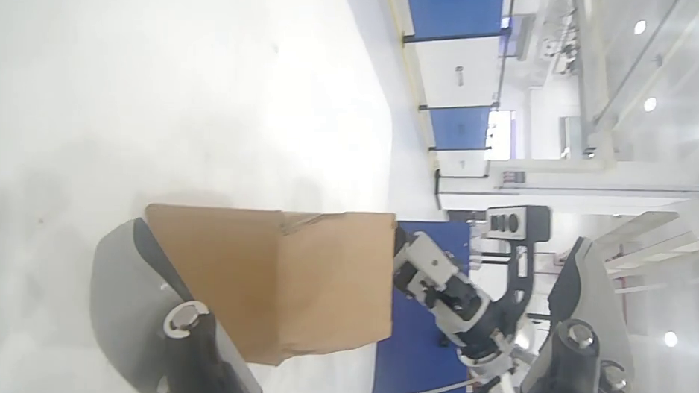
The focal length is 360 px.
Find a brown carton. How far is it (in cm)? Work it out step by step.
Location: (291, 284)
Edges: (264, 363), (271, 211)
Apparent size = √((271 - 264)² + (363 - 211)²) = 152 px
Actual size ≈ 7.5 cm
Distance from the camera = focal length × actual size / apparent size = 360 × 7.5 / 152 = 17.8 cm
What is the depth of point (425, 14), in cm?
336.3
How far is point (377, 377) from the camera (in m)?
0.702
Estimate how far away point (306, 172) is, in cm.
37.8
